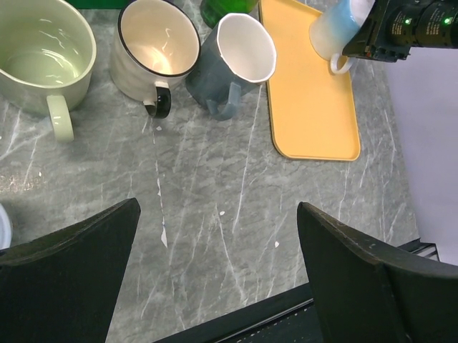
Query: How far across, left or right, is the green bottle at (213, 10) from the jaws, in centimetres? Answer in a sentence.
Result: Laterally, the green bottle at (213, 10) lies away from the gripper tips by 2.0 cm to the left.
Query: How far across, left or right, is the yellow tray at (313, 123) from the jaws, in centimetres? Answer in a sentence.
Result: Laterally, the yellow tray at (313, 123) lies away from the gripper tips by 15.9 cm to the right.
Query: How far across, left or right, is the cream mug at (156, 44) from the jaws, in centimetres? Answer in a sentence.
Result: Laterally, the cream mug at (156, 44) lies away from the gripper tips by 9.0 cm to the left.
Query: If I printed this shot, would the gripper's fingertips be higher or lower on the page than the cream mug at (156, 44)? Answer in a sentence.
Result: The gripper's fingertips are lower in the shot.
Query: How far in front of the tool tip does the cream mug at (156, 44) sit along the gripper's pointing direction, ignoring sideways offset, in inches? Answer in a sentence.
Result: The fingertips would draw level with the cream mug at (156, 44) after a forward move of 10.7 in.
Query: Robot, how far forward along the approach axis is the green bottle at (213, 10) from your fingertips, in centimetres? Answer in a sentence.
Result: The forward distance from the fingertips along the gripper's pointing direction to the green bottle at (213, 10) is 35.5 cm.
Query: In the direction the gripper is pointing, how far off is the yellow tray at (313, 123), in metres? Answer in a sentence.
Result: Along the tool axis, the yellow tray at (313, 123) sits beyond the tool tip by 0.320 m.
